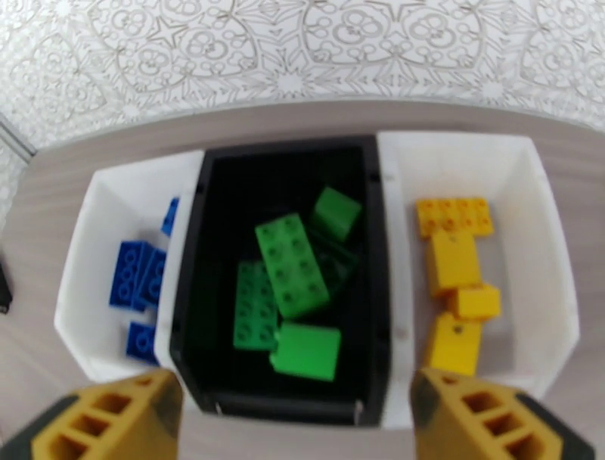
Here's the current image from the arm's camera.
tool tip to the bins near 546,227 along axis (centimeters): 7.9
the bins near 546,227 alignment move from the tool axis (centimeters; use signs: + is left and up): (-15.5, 1.8)
